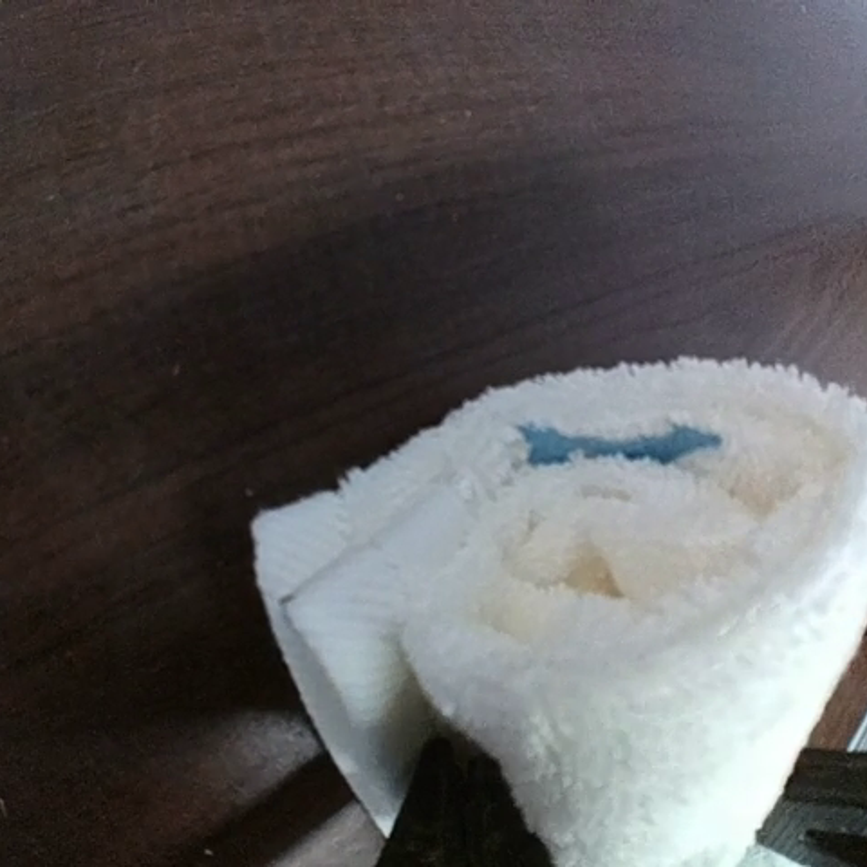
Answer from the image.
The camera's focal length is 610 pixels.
Question: How far do I need to slide sideways to line up with the towel seen at <625, 687>, in inches?
Answer: right by 0.6

Question: How far does the camera sit from the towel seen at <625, 687>, in inches? Number only.
Answer: 2.0

Question: How much should the hand move up or down, in its own frame, to line up with the towel seen at <625, 687>, in inches?
Answer: up by 1.8

